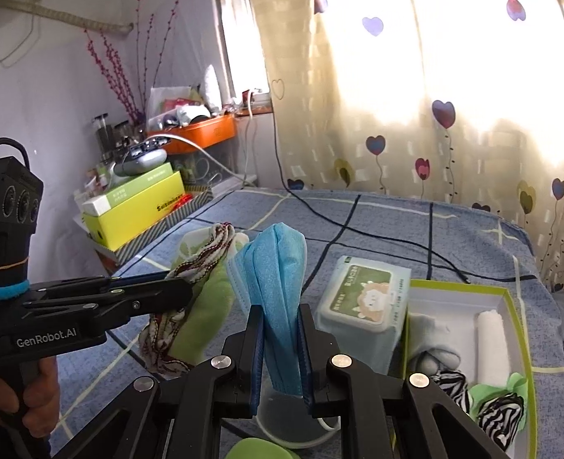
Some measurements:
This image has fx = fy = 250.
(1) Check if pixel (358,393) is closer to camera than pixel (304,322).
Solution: Yep.
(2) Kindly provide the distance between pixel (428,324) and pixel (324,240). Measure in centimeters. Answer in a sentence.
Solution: Pixel (324,240) lies at a distance from pixel (428,324) of about 25.2 cm.
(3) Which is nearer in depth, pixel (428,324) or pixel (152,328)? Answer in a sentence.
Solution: Between pixel (428,324) and pixel (152,328), the one closer to the camera is pixel (152,328).
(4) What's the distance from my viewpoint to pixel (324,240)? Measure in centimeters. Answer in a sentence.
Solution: Pixel (324,240) has a depth from the camera of 43.4 cm.
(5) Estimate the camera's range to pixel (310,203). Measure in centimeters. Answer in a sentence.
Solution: From where the picture was taken, pixel (310,203) is about 55.9 cm away.
